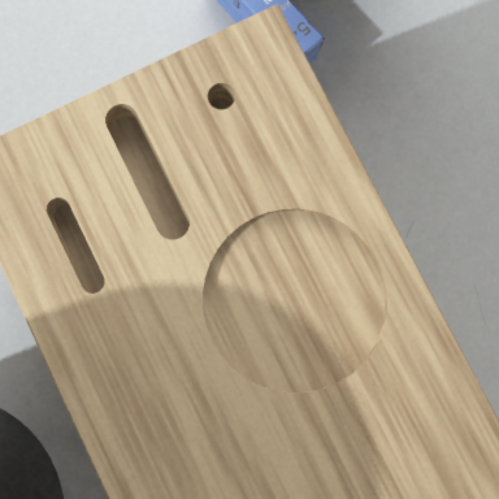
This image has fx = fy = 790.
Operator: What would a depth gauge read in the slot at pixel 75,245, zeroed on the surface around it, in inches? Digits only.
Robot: 0.5
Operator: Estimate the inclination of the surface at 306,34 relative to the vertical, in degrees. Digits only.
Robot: 90
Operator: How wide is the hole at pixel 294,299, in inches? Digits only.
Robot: 2.0
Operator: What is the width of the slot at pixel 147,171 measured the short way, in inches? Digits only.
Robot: 0.4
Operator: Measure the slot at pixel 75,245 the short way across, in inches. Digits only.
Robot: 0.3
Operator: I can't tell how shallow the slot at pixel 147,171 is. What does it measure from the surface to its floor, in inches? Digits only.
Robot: 0.5
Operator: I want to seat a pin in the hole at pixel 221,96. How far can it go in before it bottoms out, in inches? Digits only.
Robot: 0.6
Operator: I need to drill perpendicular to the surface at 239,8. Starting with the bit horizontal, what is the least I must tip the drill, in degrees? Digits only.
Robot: 1
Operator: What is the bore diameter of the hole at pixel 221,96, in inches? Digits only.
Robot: 0.3
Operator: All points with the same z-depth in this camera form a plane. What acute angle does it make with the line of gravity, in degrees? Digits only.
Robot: 82
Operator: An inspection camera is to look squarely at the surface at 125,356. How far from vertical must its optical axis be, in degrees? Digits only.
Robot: 0
